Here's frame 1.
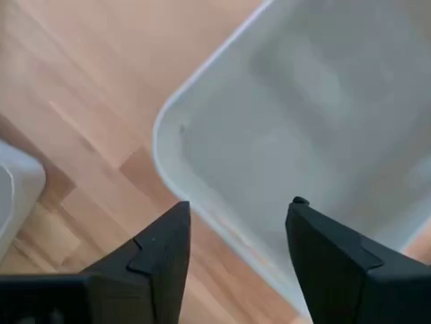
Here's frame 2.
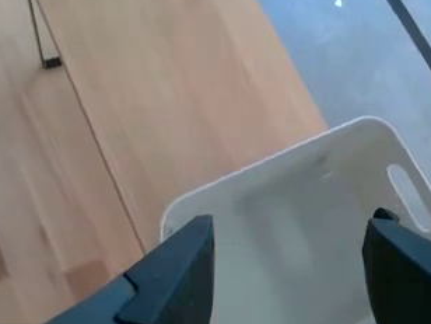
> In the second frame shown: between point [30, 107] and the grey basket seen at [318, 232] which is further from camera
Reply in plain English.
Looks like point [30, 107].
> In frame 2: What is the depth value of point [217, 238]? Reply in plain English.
Estimated at 35.3cm.
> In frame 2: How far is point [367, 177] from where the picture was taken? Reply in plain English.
37.2cm.
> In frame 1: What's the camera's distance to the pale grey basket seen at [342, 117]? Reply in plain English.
About 34.8cm from the camera.
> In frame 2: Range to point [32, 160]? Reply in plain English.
That's 49.2cm.
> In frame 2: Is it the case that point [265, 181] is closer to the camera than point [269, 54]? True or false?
true
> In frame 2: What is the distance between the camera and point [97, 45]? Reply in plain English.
It's 38.8cm away.
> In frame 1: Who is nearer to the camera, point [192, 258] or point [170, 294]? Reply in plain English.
Pretty sure it's point [170, 294].
